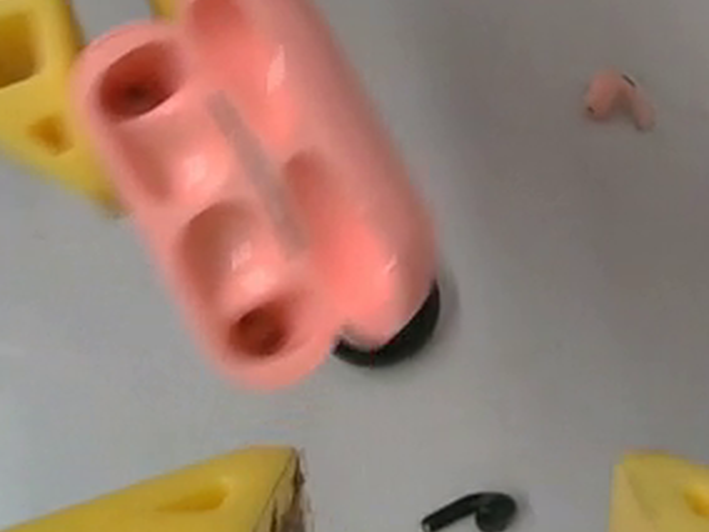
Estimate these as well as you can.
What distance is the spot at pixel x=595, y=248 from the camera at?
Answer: 39.5 centimetres from the camera.
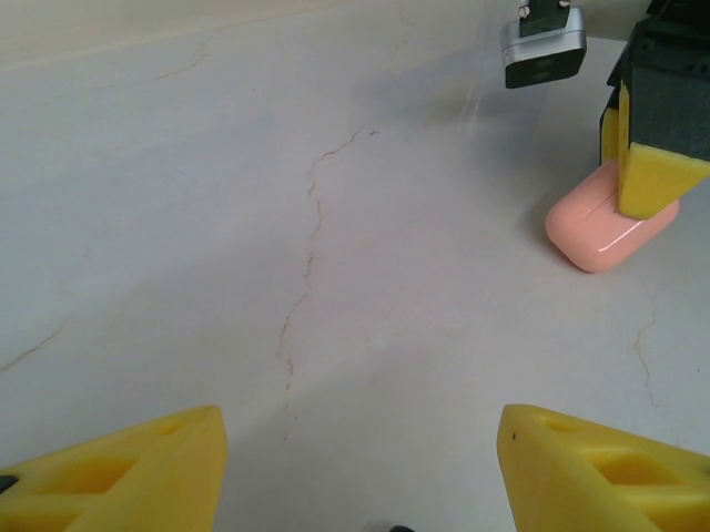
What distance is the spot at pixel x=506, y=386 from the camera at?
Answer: 19.1 centimetres from the camera.
